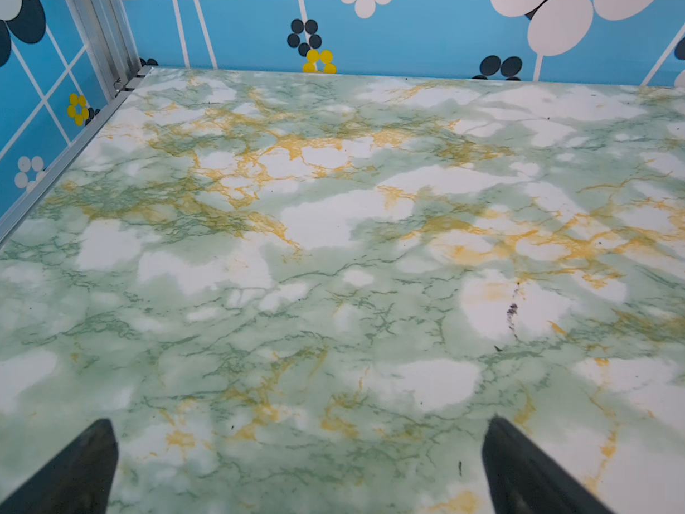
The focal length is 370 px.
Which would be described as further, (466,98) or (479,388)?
(466,98)

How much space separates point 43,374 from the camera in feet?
0.590

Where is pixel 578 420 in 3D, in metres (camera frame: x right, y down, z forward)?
(0.103, 0.068, 0.190)

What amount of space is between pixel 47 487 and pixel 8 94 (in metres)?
0.365

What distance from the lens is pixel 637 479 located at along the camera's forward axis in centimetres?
17.8

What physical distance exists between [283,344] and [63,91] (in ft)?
1.175

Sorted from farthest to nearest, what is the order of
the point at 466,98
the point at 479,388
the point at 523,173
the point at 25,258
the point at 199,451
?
the point at 466,98 → the point at 523,173 → the point at 25,258 → the point at 479,388 → the point at 199,451

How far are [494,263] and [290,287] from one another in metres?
0.123

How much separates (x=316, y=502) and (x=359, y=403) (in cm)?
4.2

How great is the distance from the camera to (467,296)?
22.6 cm

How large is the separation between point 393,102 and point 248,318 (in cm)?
24.0

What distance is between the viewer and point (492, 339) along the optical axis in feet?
0.694

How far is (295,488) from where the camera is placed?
16.3 centimetres

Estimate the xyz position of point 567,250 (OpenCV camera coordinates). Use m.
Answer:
(0.136, -0.005, 0.251)

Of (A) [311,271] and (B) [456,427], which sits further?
(A) [311,271]

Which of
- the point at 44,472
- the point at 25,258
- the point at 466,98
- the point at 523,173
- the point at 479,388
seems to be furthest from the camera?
the point at 466,98

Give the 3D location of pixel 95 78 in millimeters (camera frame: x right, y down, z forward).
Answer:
(-287, -194, 386)

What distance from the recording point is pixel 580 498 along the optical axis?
7.8cm

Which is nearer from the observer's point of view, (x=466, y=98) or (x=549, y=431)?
(x=549, y=431)

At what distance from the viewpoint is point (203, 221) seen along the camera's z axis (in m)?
0.248

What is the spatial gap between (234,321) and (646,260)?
0.804ft

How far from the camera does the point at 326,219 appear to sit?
256mm

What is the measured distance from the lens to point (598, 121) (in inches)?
13.41
